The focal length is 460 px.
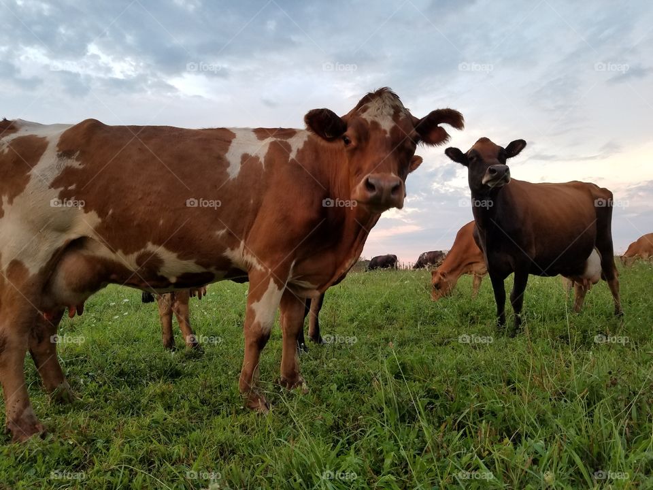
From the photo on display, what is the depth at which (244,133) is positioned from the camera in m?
4.73

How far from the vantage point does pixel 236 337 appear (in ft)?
23.0

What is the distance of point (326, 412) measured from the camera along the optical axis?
3.46m

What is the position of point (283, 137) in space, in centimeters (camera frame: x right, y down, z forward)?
(-44, -110, 471)

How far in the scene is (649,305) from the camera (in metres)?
7.36

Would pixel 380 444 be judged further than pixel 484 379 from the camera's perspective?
No

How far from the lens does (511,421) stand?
2.92 metres

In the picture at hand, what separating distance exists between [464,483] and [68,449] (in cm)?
283

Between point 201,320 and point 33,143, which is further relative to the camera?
point 201,320

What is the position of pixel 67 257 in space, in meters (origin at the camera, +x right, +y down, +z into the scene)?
(-2.35, 0.11, 4.17)

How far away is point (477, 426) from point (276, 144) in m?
3.07

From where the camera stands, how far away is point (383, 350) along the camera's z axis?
569 centimetres

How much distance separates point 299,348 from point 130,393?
87.5 inches

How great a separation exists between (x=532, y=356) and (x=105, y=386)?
4.16m

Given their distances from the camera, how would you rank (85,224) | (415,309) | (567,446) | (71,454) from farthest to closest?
(415,309), (85,224), (71,454), (567,446)

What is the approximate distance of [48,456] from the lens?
3.28m

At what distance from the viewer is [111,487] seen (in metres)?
2.92

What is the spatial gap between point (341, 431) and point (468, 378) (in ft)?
4.30

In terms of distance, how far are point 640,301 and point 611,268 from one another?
2.32ft

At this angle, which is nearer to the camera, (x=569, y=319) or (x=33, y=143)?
(x=33, y=143)

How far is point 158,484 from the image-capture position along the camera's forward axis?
2.82 metres

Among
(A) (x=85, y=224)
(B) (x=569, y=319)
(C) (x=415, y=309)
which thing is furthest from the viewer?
(C) (x=415, y=309)

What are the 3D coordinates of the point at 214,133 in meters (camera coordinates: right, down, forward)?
(-1.12, -1.12, 4.62)
